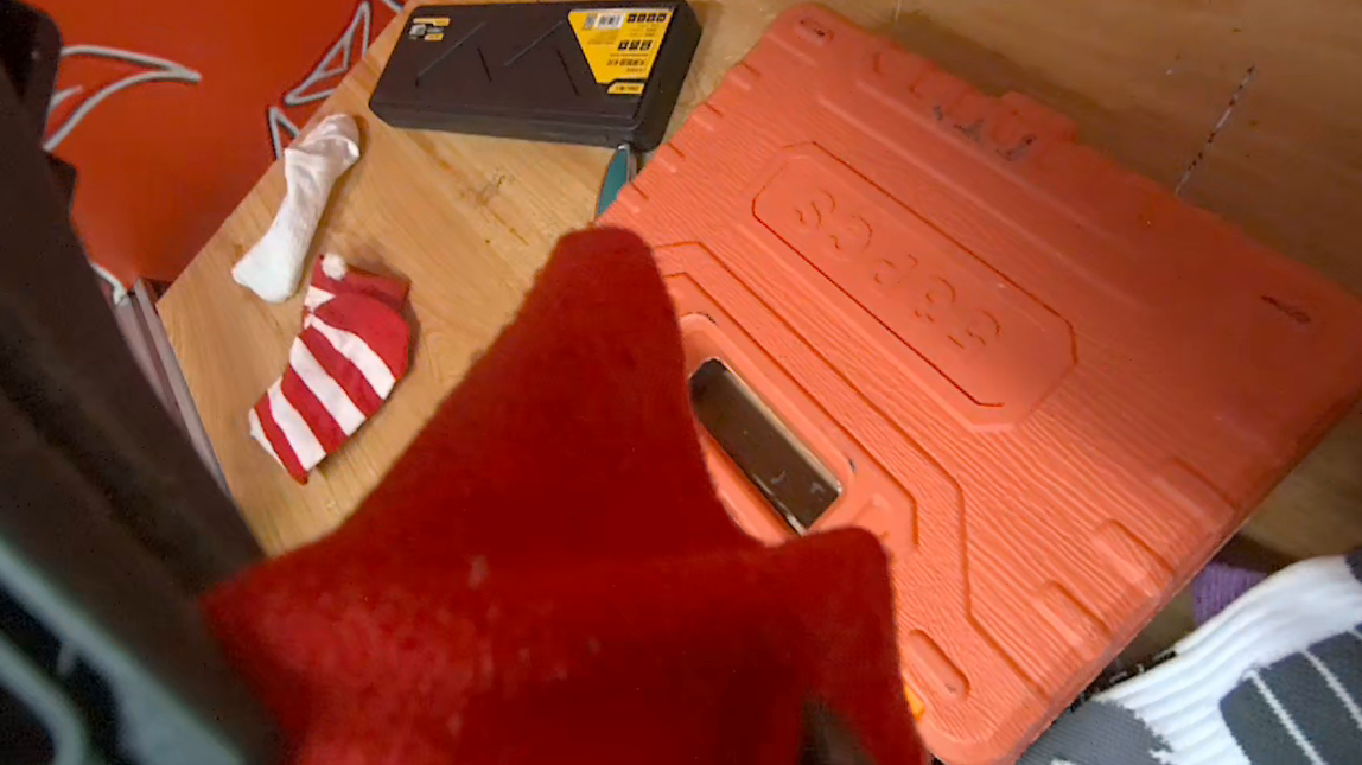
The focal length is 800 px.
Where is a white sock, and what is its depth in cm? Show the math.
Location: (314, 160)
Edge pixels: (257, 294), (339, 113)
Size in the image = sqrt((339 - 257)^2 + (294 - 113)^2) = 199 px
Real size ≈ 14.0 cm
Depth = focal length * real size / size in the image = 800 * 14.0 / 199 = 56.3 cm
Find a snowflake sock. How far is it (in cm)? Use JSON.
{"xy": [354, 343], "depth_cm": 50.4}
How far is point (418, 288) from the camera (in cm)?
52.7
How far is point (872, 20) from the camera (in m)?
0.441
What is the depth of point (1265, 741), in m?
0.227
